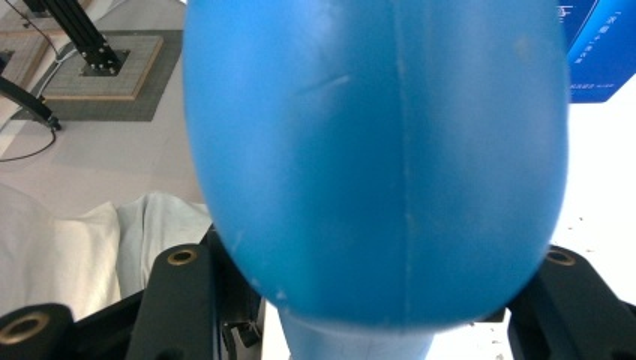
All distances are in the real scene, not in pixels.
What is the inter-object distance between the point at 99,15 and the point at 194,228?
1.86 m

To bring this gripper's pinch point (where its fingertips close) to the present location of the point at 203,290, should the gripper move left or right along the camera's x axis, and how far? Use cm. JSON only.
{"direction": "left", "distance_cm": 3.2}

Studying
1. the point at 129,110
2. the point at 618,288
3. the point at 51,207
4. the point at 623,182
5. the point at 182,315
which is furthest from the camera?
the point at 129,110

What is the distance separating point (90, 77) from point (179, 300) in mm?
1740

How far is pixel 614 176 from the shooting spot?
33.0 centimetres

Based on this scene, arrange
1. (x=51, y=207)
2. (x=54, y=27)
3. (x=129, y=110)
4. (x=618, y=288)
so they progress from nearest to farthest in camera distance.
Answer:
1. (x=618, y=288)
2. (x=51, y=207)
3. (x=129, y=110)
4. (x=54, y=27)

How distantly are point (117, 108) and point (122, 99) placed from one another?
0.160 feet

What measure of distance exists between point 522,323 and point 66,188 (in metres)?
1.45

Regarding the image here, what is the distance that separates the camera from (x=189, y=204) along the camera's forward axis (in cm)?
49.9

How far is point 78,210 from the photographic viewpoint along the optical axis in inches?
44.13

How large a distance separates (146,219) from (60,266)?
0.12 meters

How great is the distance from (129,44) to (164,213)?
1.43 m

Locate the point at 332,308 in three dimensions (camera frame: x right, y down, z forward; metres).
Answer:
(0.003, 0.022, 0.055)

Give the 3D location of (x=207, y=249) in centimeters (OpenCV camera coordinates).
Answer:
(-2.7, 1.7, 7.9)

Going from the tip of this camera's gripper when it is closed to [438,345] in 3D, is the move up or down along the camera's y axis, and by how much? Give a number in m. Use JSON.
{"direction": "down", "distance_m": 0.126}

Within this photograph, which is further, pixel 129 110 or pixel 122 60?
pixel 122 60

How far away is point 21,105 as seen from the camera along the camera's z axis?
1167 millimetres

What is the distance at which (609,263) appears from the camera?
0.28 metres

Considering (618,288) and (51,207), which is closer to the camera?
(618,288)

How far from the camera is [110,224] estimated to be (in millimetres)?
415

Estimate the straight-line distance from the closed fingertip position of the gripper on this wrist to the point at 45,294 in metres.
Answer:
0.38

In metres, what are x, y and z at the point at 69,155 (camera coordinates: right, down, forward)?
(-0.953, -0.093, 1.244)

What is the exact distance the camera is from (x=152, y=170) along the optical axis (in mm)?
1194

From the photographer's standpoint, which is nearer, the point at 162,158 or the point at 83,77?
the point at 162,158

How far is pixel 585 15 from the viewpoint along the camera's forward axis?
29.4 centimetres

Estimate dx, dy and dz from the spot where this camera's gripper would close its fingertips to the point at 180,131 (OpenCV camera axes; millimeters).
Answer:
(-545, -196, 1165)

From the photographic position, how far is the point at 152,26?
5.405 ft
